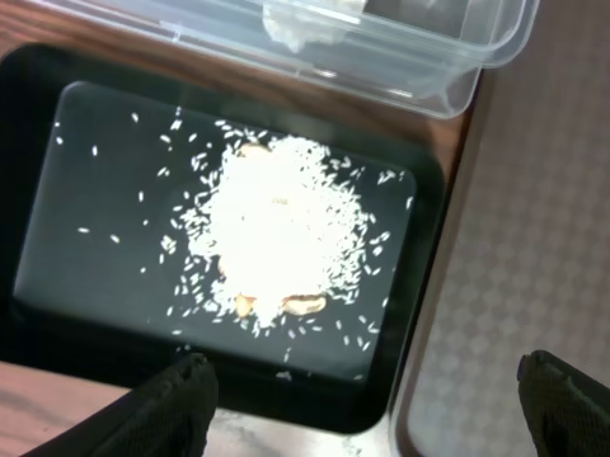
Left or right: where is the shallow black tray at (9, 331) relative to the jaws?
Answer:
Left
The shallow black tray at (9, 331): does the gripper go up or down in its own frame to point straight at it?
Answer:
Down
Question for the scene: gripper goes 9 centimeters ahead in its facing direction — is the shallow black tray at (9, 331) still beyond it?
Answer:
Yes
